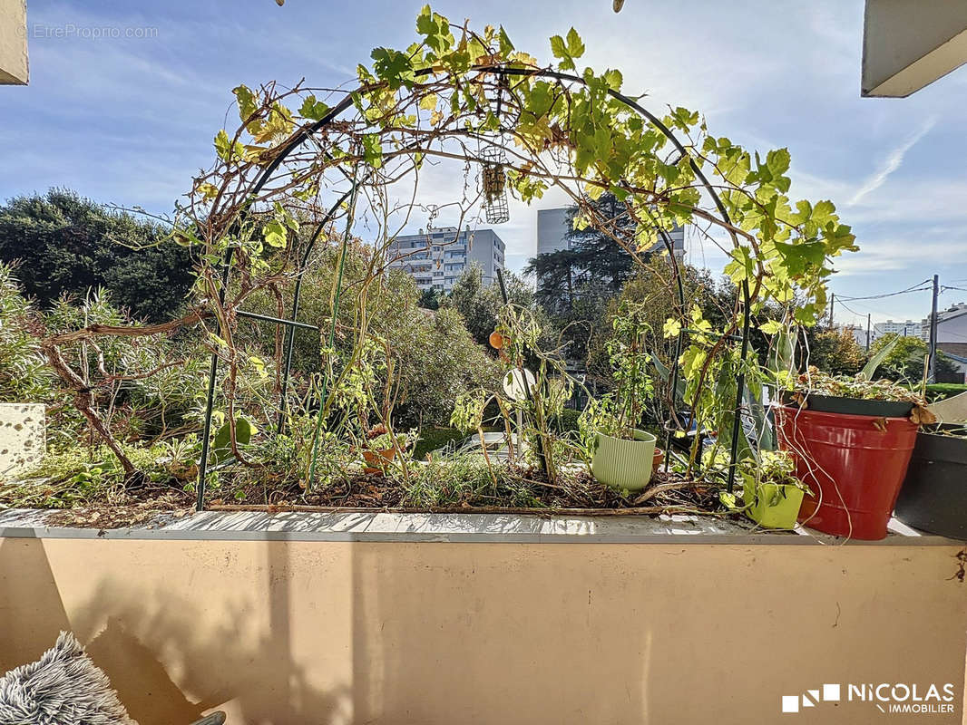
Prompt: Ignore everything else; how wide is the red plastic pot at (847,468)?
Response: 1.0 ft

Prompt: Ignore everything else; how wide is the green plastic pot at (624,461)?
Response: 0.5 ft

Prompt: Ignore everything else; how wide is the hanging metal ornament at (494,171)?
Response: 0.2 ft

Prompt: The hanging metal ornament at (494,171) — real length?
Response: 1.2 ft

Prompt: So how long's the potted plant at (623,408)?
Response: 1.6 ft

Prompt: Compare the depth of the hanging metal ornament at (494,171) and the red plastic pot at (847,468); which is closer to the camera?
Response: the red plastic pot

